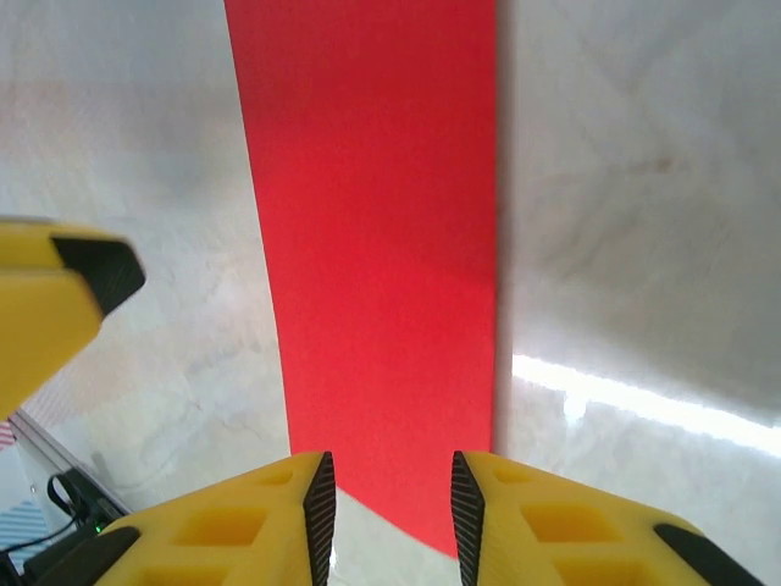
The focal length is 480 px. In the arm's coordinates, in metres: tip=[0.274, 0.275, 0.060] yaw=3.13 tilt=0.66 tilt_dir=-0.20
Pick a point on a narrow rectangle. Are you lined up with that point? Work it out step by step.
Narrow rectangle: pixel (374, 244)
Going straight down, the gripper lands at: (503, 373)
Offset right in the image ≈ -0.043 m
Offset up in the image ≈ 0.030 m
Image right, in the arm's axes = (cos(yaw), sin(yaw)) = (cos(3.13), sin(3.13)) = (-1.000, 0.012)
Image up, in the arm's axes = (-sin(yaw), cos(yaw)) = (-0.012, -1.000)
Move = offset right × image right + offset up × image up = -0.043 × (-1.000, 0.012) + 0.030 × (-0.012, -1.000) = (0.043, -0.031) m
Goal = tip + move = (0.274, 0.275) + (0.043, -0.031) = (0.317, 0.244) m
Distance to move = √(0.043² + (-0.031)²) = 0.053 m
Lined up (within 0.02 m)? 0.053 ≥ 0.02, so no
